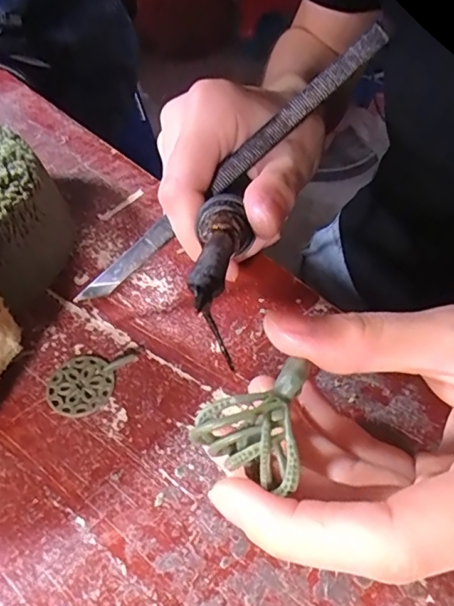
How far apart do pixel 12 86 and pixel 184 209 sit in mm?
239

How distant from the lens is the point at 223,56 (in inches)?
81.77

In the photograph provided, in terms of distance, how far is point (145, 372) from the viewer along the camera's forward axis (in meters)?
0.20

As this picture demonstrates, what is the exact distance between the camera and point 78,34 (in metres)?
0.62

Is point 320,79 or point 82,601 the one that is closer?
point 82,601

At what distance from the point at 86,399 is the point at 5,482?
1.54 inches

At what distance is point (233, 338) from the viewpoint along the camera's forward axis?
20.3cm

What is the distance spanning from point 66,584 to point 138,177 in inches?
7.84

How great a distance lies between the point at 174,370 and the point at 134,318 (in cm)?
3.3

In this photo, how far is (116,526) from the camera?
160 millimetres

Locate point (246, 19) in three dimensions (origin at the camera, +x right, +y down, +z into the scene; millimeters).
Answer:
(74, -1054, 1803)

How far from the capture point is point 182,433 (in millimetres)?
179

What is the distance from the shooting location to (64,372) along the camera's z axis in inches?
7.71

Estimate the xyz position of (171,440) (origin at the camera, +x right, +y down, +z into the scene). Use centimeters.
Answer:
(-2.0, 5.0, 17.7)

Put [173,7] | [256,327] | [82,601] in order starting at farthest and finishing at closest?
1. [173,7]
2. [256,327]
3. [82,601]

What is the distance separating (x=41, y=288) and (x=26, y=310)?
12mm

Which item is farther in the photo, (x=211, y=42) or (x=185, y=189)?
(x=211, y=42)

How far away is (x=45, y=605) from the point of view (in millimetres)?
147

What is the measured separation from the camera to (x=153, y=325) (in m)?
0.21

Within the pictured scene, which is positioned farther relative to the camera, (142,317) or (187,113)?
(142,317)

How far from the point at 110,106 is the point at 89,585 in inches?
27.64

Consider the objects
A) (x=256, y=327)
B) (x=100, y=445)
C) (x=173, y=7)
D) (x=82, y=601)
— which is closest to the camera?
(x=82, y=601)

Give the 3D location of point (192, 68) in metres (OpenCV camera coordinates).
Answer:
(-0.141, -0.967, 2.000)
